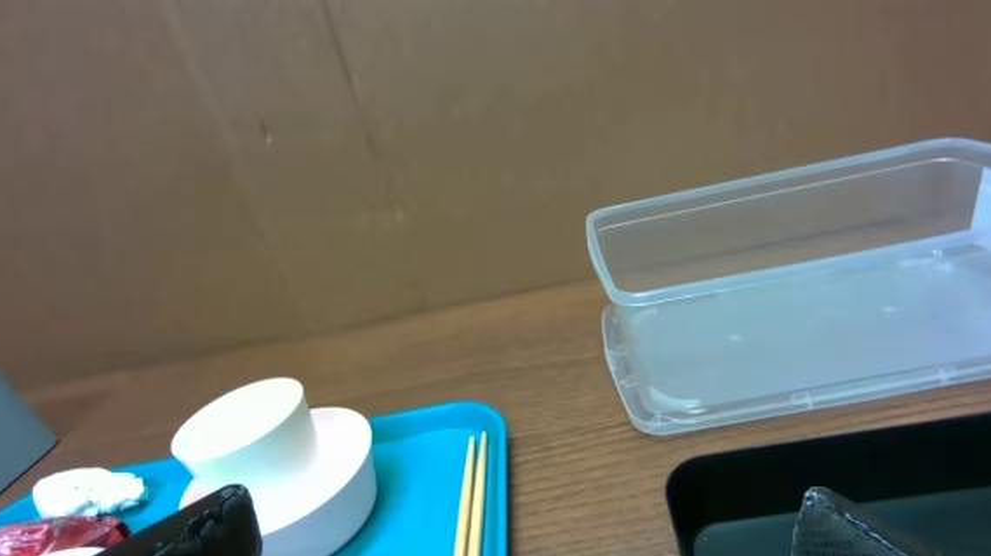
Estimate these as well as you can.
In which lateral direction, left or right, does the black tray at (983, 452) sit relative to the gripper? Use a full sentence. In the photo, the black tray at (983, 452) is found to the right of the gripper.
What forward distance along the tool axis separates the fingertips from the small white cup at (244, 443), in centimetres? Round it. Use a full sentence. Depth-wise, along the approach, the small white cup at (244, 443) lies in front of the fingers by 18 cm.
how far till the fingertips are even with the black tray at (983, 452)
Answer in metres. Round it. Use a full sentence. To be level with the black tray at (983, 452), the gripper must still advance 0.16 m.
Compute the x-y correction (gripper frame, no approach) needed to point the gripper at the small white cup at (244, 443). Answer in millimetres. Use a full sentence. The alignment correction needed for the small white cup at (244, 443) in the end effector's frame is 155 mm to the left and 125 mm down.
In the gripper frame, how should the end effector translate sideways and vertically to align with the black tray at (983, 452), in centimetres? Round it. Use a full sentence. Aligning the claw with the black tray at (983, 452) in the end effector's frame takes 23 cm to the right and 11 cm down.
